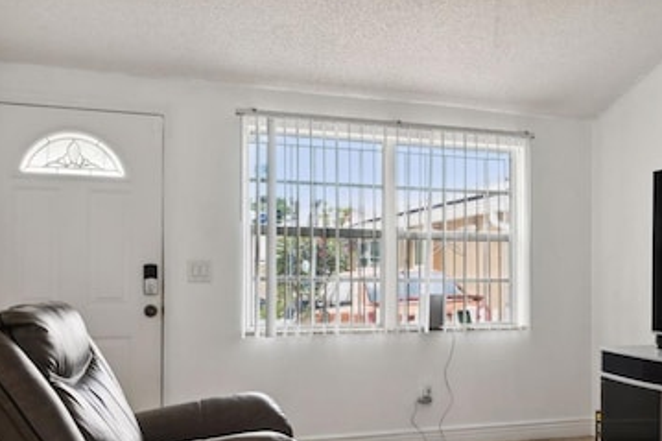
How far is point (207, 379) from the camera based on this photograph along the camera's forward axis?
178 inches

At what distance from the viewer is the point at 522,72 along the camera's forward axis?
4.71 meters

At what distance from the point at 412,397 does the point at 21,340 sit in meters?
2.93

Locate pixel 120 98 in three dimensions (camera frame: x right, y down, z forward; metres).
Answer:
(-1.14, -0.66, 4.56)

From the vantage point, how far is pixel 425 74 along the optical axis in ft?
15.4

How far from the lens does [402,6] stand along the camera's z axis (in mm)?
4059

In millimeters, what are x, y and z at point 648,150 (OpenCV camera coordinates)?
(1975, -443, 4724)

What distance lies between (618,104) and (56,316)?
12.5 ft

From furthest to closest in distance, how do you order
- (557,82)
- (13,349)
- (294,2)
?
(557,82) → (294,2) → (13,349)

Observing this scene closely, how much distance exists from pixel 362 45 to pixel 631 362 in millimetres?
2210

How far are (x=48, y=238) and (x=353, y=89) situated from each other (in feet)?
6.24

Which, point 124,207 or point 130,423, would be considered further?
point 124,207

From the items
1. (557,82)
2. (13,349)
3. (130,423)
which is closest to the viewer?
(13,349)

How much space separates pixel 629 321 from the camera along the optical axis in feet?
15.7

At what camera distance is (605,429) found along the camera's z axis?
3.69m

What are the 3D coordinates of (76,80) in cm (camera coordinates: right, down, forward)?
(-136, -75, 452)

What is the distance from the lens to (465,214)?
504 cm

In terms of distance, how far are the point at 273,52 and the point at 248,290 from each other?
1341 mm

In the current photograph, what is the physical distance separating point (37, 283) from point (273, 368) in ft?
4.39

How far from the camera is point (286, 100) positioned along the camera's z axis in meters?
4.80

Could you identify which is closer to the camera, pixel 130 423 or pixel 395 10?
pixel 130 423

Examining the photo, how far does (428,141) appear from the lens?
4994mm
